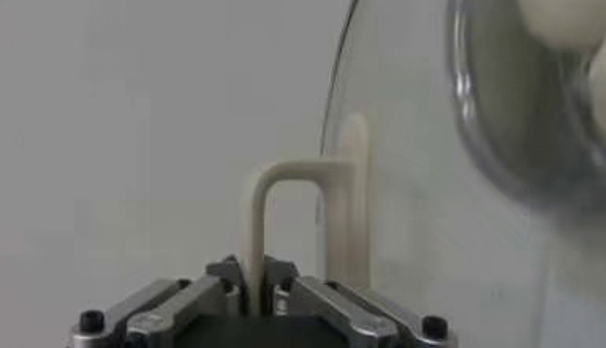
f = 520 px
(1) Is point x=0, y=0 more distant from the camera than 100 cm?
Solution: No
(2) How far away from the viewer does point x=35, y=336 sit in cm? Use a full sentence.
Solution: From the viewpoint of this photo, point x=35, y=336 is 53.8 cm away.
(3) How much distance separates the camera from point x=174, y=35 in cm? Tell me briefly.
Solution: The camera's distance to point x=174, y=35 comes out to 52.6 cm.
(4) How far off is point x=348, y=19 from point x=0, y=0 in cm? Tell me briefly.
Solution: The 3D distance between point x=0, y=0 and point x=348, y=19 comes to 37.5 cm.
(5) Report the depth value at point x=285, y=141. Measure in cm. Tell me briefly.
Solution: Measured from the camera, point x=285, y=141 is 54.6 cm away.
